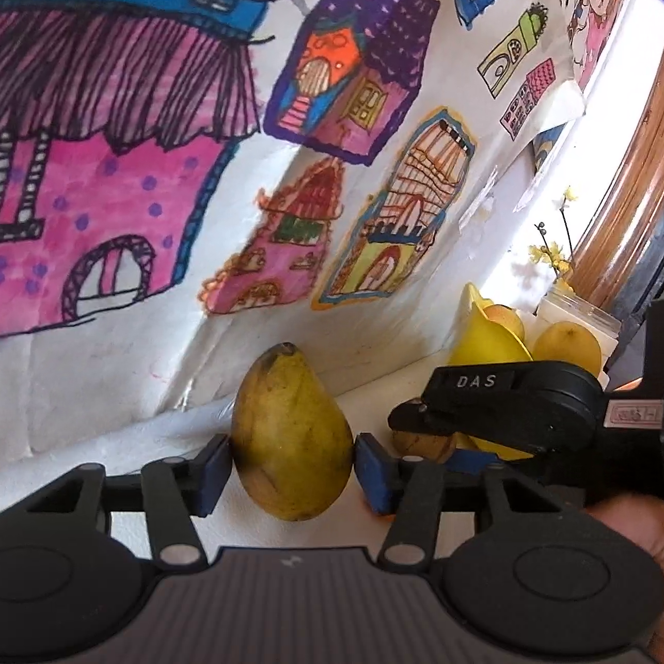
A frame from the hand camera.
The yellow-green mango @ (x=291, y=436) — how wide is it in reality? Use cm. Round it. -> 4
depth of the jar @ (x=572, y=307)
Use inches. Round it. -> 10
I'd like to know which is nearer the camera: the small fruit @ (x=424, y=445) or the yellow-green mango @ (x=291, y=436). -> yellow-green mango
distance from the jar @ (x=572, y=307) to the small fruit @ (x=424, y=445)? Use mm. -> 168
